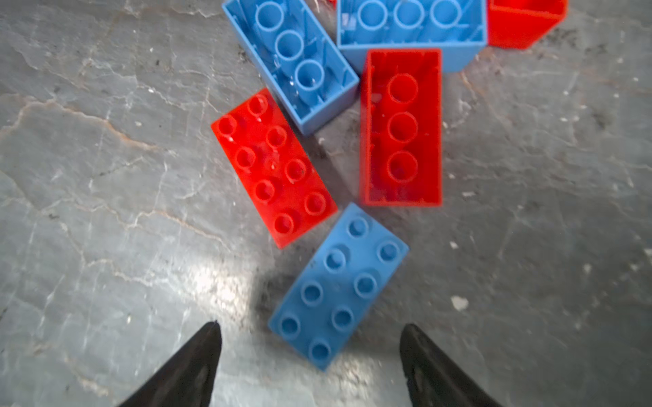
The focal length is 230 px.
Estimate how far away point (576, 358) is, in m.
0.112
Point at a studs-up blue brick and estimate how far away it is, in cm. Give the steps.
Pixel: (337, 285)
Edges: (295, 348), (381, 224)
Apparent size = √((381 − 295)² + (348 − 224)²) = 151 px
True size ≈ 6.2 cm
Distance from the camera = focal length × true size / apparent size = 230 × 6.2 / 151 = 9.4 cm
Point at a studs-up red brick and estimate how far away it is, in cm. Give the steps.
Pixel: (273, 169)
Edges: (236, 106), (309, 230)
Apparent size = √((309 − 236)² + (230 − 106)²) = 144 px
True size ≈ 6.3 cm
Distance from the camera = focal length × true size / apparent size = 230 × 6.3 / 144 = 10.1 cm
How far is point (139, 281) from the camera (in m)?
0.124
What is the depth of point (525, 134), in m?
0.118
